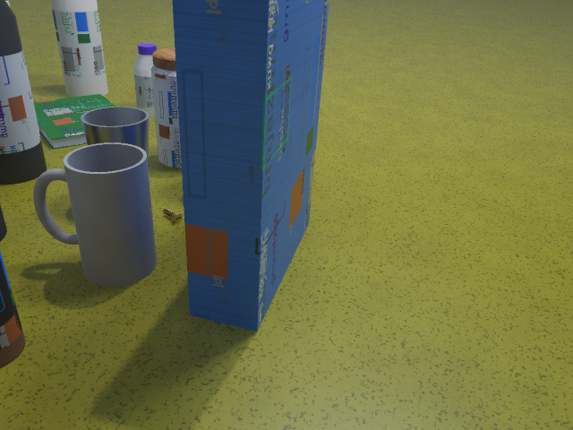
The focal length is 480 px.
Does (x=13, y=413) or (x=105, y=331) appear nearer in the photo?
(x=13, y=413)

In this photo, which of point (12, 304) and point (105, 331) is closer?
point (12, 304)

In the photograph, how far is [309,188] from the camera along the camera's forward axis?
1.665 feet

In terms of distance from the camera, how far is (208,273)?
1.234 feet

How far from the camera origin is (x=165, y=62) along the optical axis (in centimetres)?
58.1

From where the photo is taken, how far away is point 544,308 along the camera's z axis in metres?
0.438

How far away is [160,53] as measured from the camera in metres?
0.600

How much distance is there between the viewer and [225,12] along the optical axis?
0.916ft

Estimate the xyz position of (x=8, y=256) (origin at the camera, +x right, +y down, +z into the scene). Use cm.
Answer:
(-26.6, 4.0, 46.1)

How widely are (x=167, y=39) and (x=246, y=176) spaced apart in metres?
1.267

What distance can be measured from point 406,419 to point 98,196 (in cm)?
28.4

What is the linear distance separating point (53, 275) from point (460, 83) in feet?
3.376

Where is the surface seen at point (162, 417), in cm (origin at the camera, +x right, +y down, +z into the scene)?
(-8.1, 13.3, 31.8)

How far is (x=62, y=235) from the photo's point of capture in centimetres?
44.1

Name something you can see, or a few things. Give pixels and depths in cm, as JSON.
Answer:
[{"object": "mug", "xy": [106, 211], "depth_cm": 39.4}]

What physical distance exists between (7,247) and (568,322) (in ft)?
1.722

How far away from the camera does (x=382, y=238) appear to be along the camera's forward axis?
0.528 m
